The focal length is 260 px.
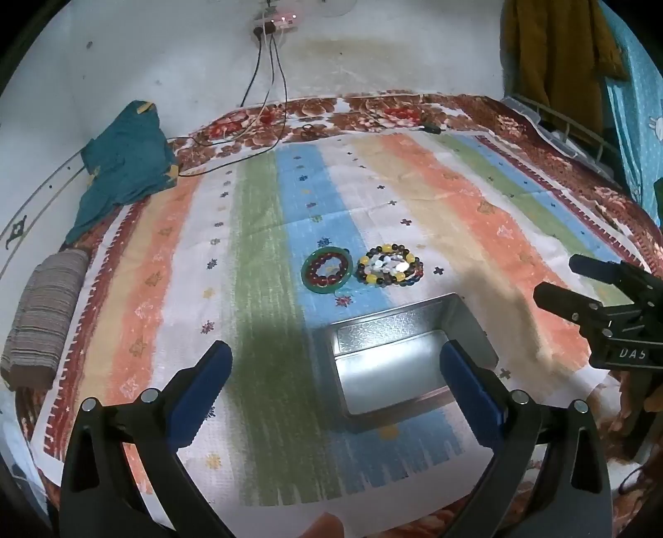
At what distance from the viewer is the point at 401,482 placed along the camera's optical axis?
0.167m

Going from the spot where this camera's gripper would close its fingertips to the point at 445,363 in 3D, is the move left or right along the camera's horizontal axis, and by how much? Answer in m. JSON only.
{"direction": "right", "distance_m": 0.051}

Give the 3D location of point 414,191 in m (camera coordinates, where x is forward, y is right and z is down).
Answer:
(0.483, 0.160, -0.166)

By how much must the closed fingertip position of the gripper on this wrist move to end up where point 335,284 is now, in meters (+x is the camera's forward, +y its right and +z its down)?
(0.208, -0.001, -0.020)

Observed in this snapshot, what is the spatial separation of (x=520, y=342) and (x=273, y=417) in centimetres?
30.3

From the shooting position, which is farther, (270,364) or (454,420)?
(270,364)

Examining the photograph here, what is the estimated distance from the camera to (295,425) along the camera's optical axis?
8.63 inches

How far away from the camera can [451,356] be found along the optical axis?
10.0cm

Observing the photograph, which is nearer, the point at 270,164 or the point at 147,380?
the point at 147,380

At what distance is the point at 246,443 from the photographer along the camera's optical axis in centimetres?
20.4

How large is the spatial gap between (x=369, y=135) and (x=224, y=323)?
2.334 feet

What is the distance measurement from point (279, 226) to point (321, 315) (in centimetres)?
20.2

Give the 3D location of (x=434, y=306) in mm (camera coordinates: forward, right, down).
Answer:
(248, 101, 35)

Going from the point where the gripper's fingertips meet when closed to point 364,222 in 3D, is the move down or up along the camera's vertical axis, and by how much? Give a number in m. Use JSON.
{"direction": "up", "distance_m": 0.121}

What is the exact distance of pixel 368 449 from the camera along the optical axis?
197 mm

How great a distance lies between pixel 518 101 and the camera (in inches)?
32.72

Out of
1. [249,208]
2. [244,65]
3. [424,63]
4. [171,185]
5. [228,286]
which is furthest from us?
[424,63]

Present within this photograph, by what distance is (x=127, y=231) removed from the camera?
0.488 metres

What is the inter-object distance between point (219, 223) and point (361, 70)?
88.8cm

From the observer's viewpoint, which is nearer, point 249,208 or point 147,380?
point 147,380

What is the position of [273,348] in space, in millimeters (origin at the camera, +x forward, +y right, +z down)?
(281, -72, 88)

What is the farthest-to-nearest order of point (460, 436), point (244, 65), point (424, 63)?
point (424, 63) > point (244, 65) > point (460, 436)

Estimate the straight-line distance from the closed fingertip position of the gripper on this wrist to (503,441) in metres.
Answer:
0.096

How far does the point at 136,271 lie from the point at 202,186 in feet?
0.982

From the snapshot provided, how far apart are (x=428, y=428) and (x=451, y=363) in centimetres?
15.8

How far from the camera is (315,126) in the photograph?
0.782 metres

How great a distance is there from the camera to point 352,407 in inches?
9.03
